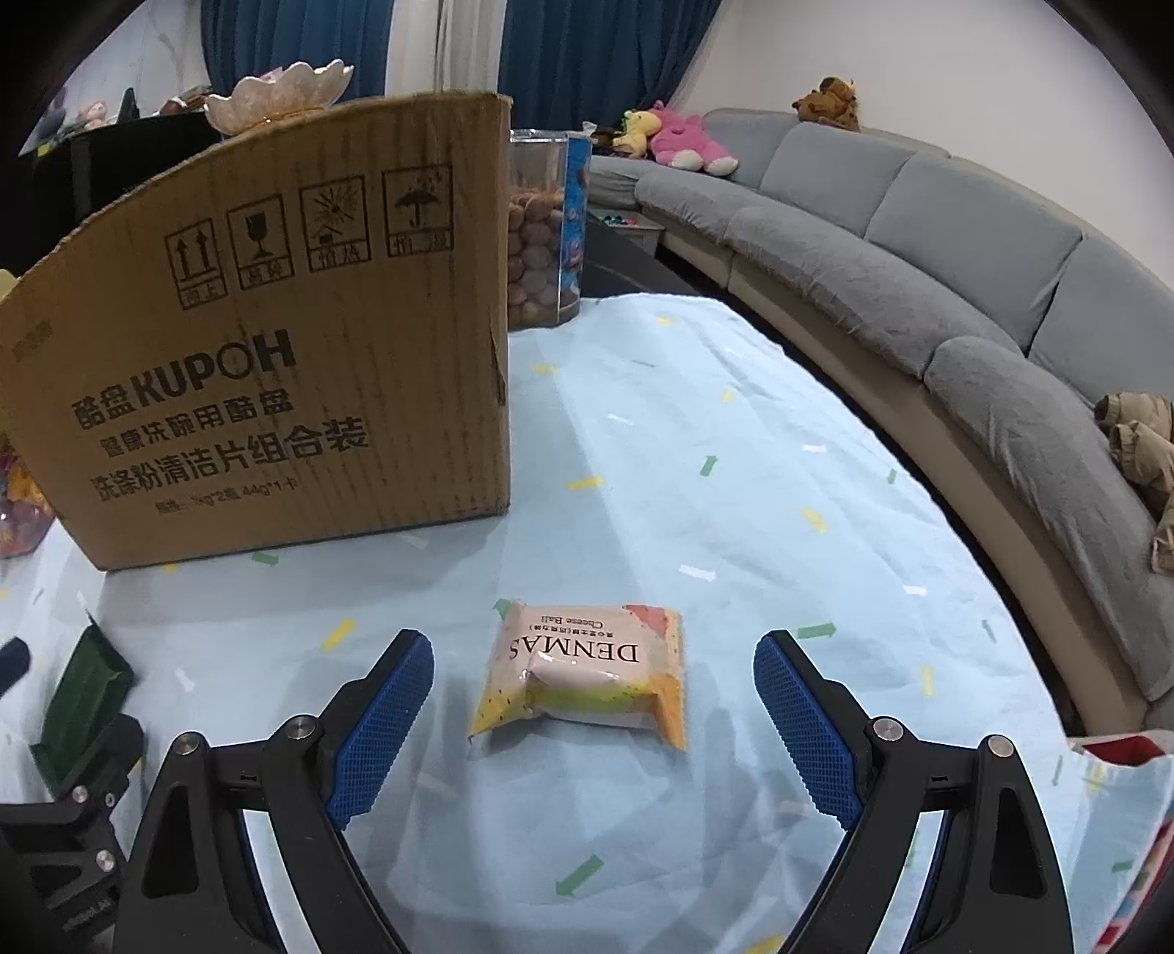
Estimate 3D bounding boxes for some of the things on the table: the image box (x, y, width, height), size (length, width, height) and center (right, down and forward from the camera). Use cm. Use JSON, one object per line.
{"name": "wrapped snack package", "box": [469, 601, 216, 150], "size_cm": [5.7, 4.2, 2.8], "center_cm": [-0.1, 5.5, 12.0]}

